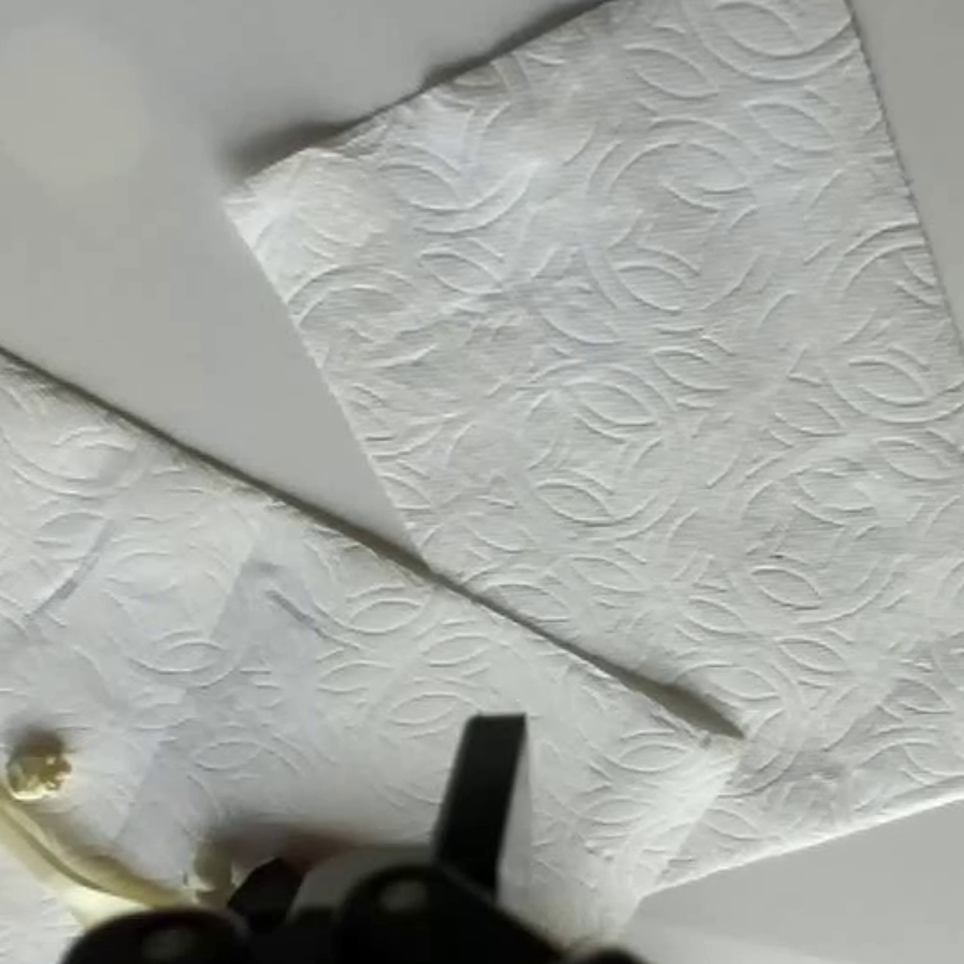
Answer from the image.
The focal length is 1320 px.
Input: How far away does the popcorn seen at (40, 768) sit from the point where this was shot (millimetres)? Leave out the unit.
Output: 480
